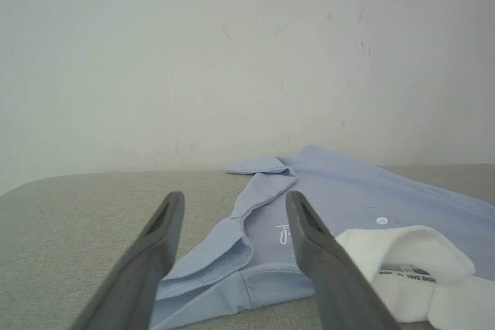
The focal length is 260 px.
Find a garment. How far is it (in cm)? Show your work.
Pixel: (416, 268)
Endpoints: (439, 329), (462, 253)
Span in pixels = sqrt((462 - 439)^2 + (329 - 253)^2) = 79 px
Actual span: about 6.2 cm
Distance = focal length * actual span / span in pixels = 260 * 6.2 / 79 = 20.4 cm
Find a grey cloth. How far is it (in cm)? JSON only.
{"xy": [4, 284], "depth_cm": 24.3}
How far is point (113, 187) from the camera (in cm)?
40.9
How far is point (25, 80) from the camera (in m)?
0.512
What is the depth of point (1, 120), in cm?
54.6
